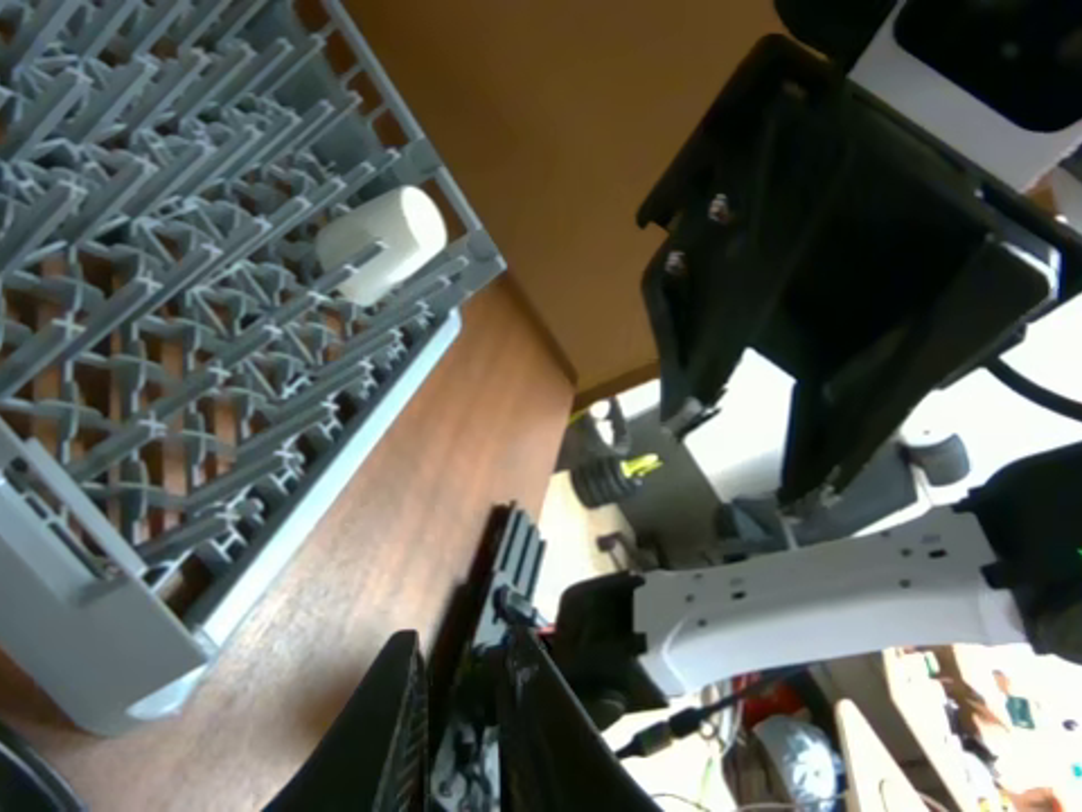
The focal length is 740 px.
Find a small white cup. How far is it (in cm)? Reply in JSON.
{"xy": [400, 222], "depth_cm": 55.7}
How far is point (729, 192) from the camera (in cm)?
18.6
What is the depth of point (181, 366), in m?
0.454
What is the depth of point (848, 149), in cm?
16.6
